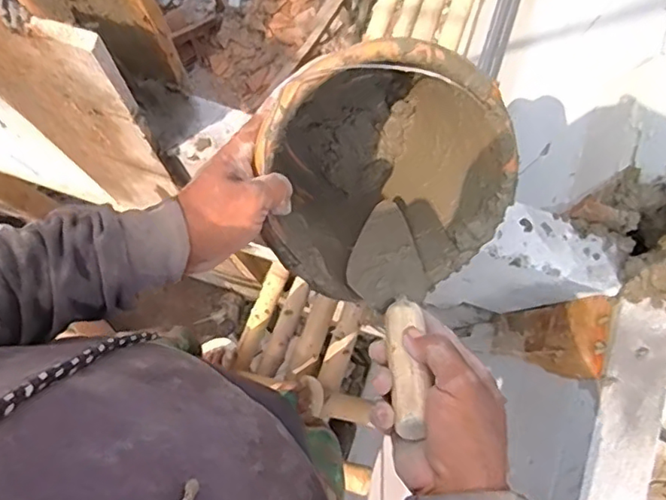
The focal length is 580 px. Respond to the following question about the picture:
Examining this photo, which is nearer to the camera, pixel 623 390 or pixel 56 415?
pixel 56 415

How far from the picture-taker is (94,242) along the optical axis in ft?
1.33

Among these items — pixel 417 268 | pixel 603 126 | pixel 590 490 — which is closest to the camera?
pixel 417 268

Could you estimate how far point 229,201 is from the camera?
1.436 feet

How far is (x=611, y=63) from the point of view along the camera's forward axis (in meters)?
1.01

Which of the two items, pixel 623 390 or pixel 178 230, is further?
pixel 623 390

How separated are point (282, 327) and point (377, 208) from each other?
0.94 meters

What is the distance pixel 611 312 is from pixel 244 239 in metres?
0.49

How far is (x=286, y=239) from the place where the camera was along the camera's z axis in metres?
0.53

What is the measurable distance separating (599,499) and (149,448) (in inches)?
22.75

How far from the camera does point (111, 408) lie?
29.8 centimetres

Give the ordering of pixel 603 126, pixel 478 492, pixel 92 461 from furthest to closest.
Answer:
1. pixel 603 126
2. pixel 478 492
3. pixel 92 461

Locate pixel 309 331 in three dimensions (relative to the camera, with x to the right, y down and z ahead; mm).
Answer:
(-61, 213, 1512)

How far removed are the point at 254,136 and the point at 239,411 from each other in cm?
22.3

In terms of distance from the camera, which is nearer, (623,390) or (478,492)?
(478,492)

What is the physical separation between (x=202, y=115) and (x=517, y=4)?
2130 millimetres

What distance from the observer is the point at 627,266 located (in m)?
0.70

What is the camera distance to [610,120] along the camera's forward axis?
946 millimetres

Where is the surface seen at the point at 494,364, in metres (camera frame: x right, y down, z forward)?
(0.315, 0.222, 1.135)

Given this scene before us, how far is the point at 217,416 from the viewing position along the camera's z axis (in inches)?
13.84

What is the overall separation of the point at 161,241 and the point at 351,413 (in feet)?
3.60

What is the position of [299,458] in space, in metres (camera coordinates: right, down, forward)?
(-0.024, 0.148, 0.412)

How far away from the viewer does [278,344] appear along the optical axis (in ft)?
4.93
